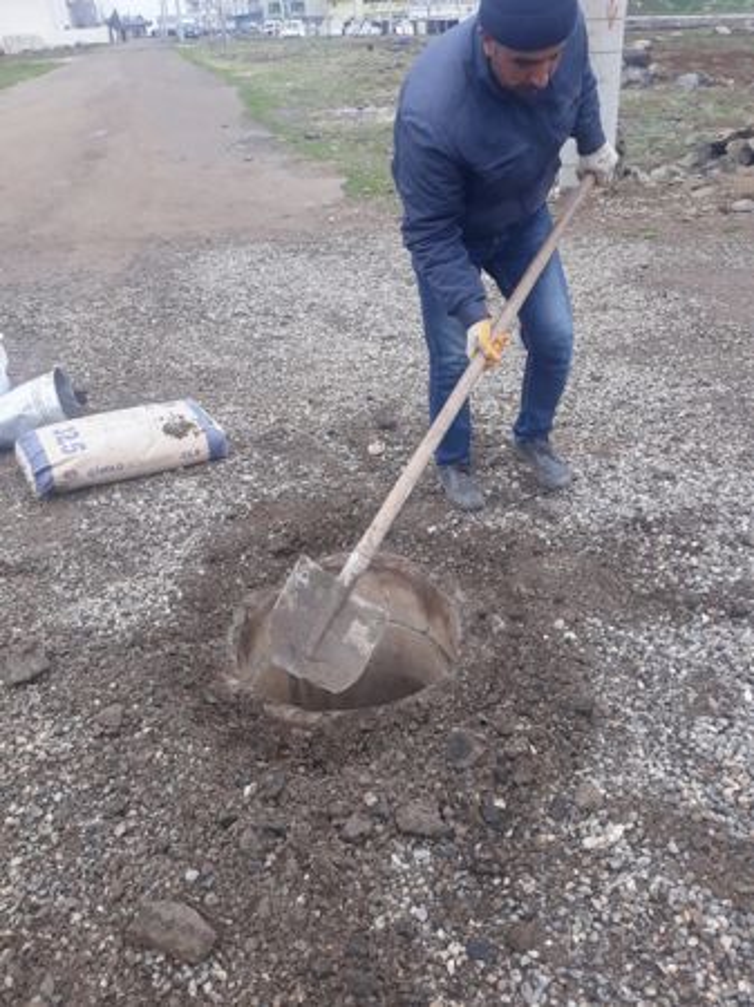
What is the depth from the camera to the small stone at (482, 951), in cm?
224.0
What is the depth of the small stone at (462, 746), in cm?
274.4
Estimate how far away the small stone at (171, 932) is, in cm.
227.0
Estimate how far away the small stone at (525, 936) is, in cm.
225.0
